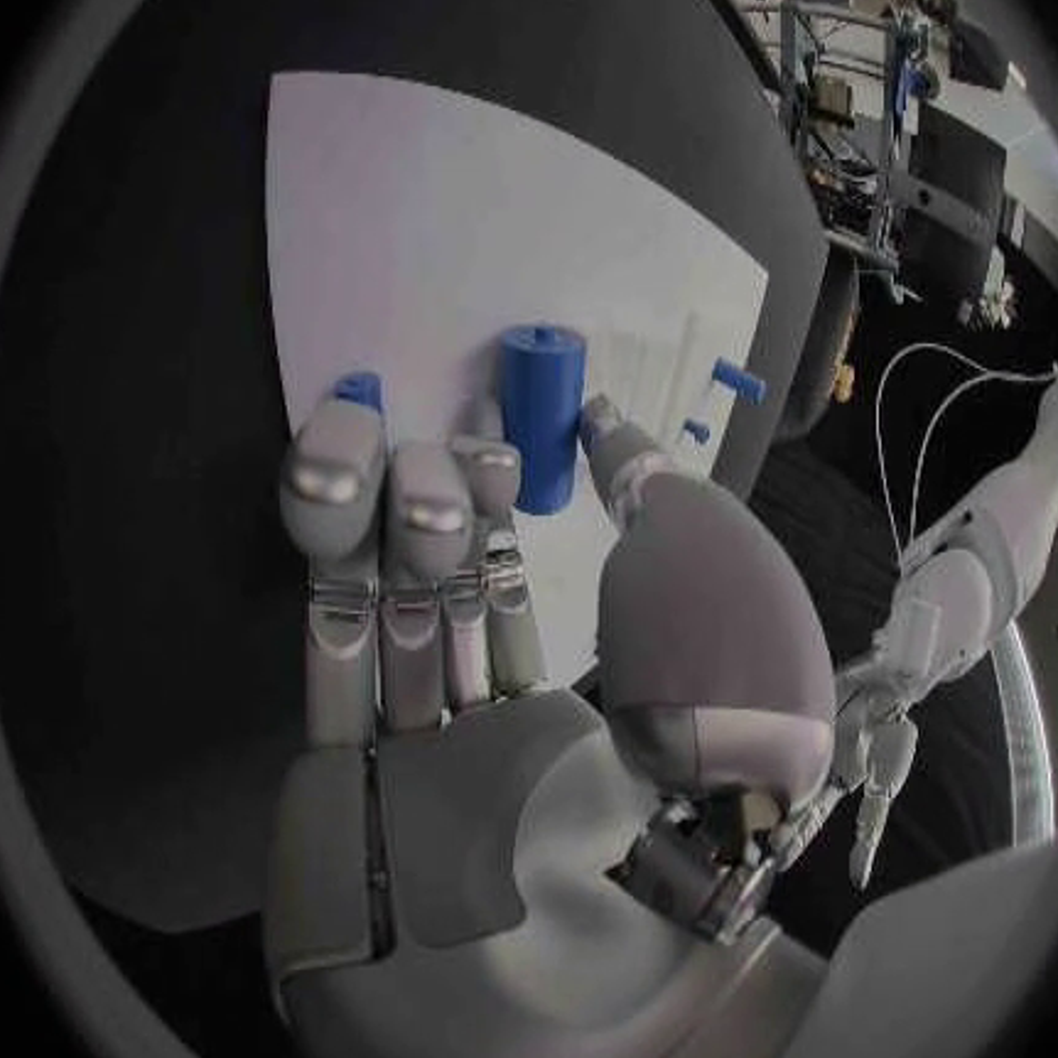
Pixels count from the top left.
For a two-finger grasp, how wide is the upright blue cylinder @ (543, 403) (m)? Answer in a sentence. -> From the image, the width of the upright blue cylinder @ (543, 403) is estimated at 0.030 metres.
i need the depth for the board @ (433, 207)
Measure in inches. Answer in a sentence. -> From the lens, the board @ (433, 207) is about 3.3 inches away.
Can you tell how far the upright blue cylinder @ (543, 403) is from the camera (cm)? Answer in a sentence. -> From the viewpoint of this photo, the upright blue cylinder @ (543, 403) is 11.6 centimetres away.
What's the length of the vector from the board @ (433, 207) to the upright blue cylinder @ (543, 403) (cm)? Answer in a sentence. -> The real-world distance between the board @ (433, 207) and the upright blue cylinder @ (543, 403) is approximately 6.6 centimetres.
